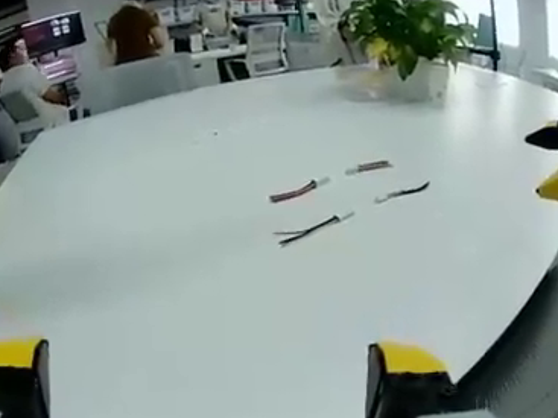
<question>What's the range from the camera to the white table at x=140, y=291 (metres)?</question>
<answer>0.278 m</answer>
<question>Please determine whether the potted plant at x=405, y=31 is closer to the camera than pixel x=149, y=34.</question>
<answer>yes</answer>
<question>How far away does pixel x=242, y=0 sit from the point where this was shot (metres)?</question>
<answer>4.934 m</answer>
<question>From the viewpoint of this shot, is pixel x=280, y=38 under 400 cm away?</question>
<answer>yes</answer>
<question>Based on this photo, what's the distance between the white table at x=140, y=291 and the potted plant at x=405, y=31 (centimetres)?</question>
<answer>81.4 cm</answer>
